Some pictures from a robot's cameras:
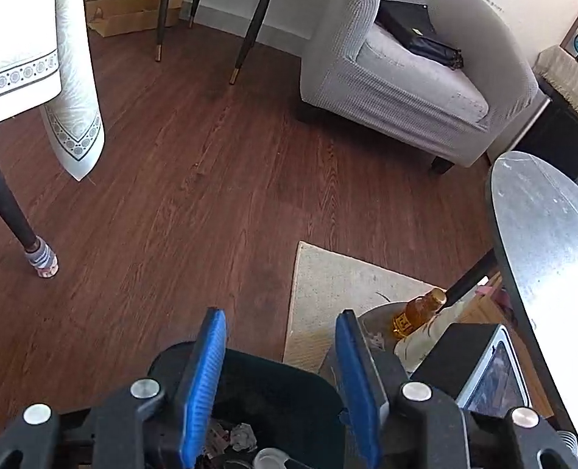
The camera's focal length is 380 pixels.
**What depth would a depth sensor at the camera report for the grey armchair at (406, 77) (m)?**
0.996 metres

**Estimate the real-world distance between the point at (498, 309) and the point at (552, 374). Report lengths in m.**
0.181 metres

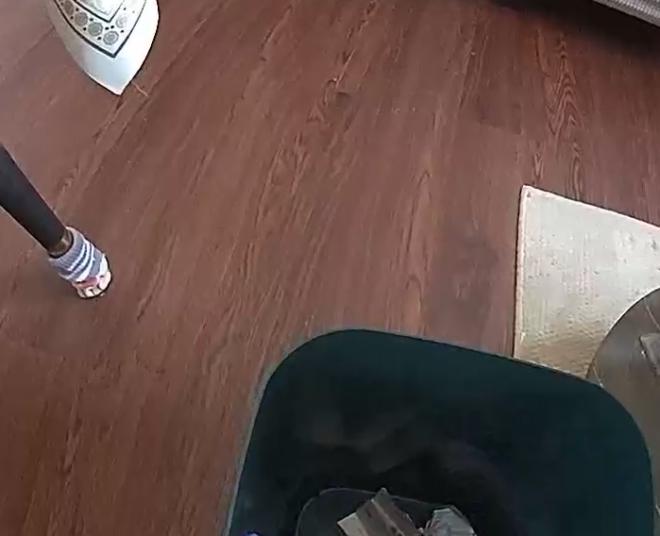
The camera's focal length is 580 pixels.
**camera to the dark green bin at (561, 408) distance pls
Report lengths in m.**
0.321 metres

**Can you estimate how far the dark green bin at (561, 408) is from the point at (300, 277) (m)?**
0.396 metres

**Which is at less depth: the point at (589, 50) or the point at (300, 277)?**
The point at (300, 277)

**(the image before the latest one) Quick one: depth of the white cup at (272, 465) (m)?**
0.319 metres

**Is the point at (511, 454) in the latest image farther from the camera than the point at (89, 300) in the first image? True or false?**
False

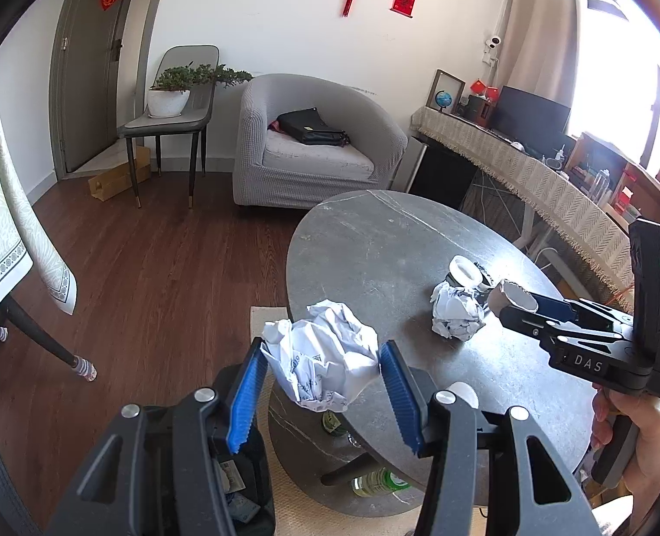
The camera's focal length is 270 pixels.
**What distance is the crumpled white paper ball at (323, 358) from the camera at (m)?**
0.106 metres

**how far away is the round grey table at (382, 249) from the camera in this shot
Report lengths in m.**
0.295 metres

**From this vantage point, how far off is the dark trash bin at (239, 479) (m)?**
0.410 metres

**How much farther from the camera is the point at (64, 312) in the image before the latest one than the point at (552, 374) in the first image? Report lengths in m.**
0.439 metres

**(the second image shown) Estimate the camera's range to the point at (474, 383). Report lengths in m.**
0.327 metres

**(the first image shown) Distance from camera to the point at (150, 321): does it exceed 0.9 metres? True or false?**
False

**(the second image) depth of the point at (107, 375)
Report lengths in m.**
0.592 metres

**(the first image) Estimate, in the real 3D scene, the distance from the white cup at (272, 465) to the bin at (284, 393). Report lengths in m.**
0.127 metres

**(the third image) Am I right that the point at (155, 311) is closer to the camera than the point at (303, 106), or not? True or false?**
True

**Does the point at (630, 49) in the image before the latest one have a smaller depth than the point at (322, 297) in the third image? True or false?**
False

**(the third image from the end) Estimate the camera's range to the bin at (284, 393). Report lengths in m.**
0.443 metres

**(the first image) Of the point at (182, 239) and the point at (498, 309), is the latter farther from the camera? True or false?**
False

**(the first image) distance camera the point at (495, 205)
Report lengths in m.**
0.293 metres

